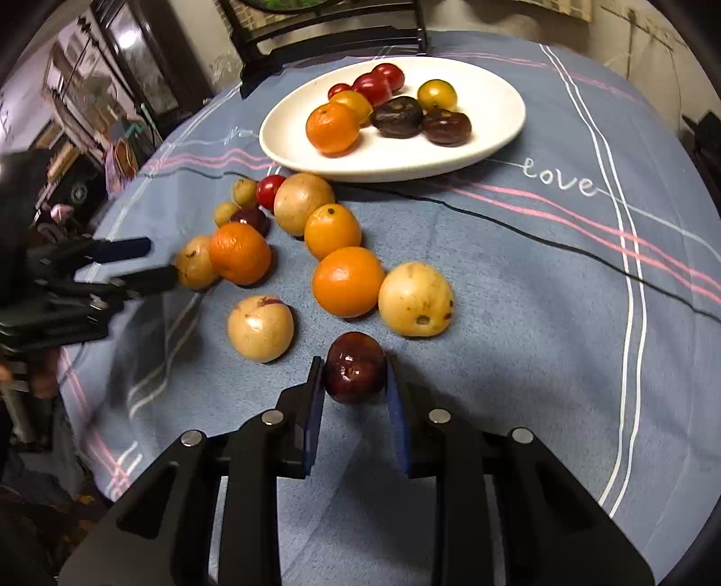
distance camera to pixel (440, 431) - 2.7 inches.
distance camera to pixel (144, 395) - 6.5 inches.
distance camera to pixel (235, 100) - 15.9 inches.
distance camera to pixel (282, 464) - 2.5 inches.
distance camera to pixel (484, 106) - 8.0 inches.
